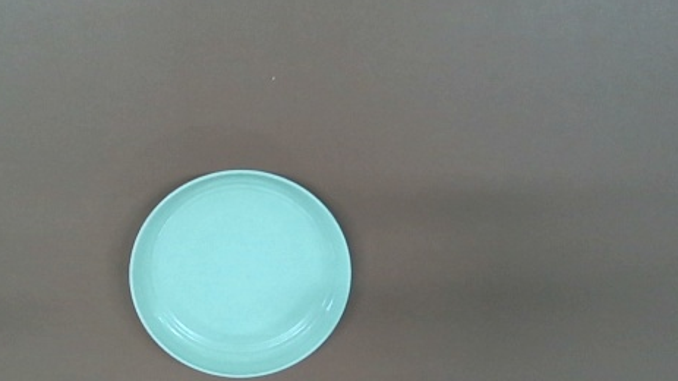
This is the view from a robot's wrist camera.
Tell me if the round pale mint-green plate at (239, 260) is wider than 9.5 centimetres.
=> yep
